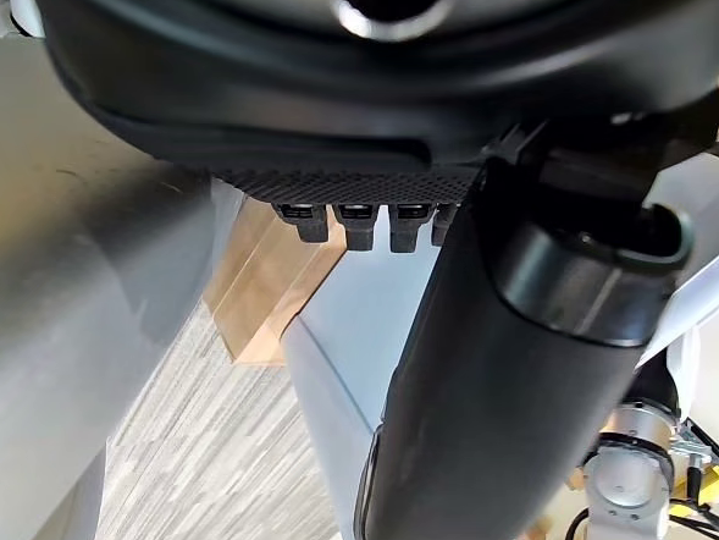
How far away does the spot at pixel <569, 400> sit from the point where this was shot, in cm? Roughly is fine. about 6 cm
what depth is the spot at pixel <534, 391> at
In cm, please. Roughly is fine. about 6 cm
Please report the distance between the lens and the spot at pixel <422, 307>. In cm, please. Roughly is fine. about 8 cm
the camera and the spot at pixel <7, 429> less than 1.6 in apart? no
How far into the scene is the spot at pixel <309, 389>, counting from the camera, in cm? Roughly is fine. about 50 cm
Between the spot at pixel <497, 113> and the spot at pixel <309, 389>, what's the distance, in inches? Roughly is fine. about 19 in
